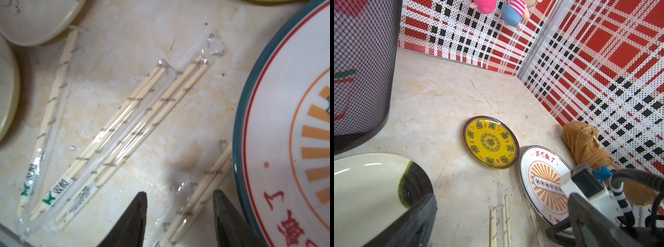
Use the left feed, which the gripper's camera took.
What distance is the lone packaging located at [170, 215] from the camera at? Give it in centimeters. Leave out the unit. 12.0
In three-dimensional space, how far apart are the disposable chopsticks located at [205, 184] and the lone packaging located at [170, 215]? Give it in centimeters. Leave out the unit. 3.9
Distance from the point at [8, 176] to the point at [262, 98]? Give it in centimeters. Leave out the unit. 27.7
How far does the camera sit from the point at [299, 235]? Give it in centimeters. Leave out the unit. 7.9
Which of the point at [70, 169] and the disposable chopsticks located at [205, 184] is the camera farther from? point at [70, 169]
Determine whether the point at [8, 176] is positioned at a distance of less than 9 cm from the camera. (yes/no) No.
Given the point at [262, 98] and the point at [63, 21], return the one farther from the camera. point at [63, 21]
How far into the scene is the point at [238, 208], counting from the camera? Give it in centimeters. Leave out the unit. 10.4
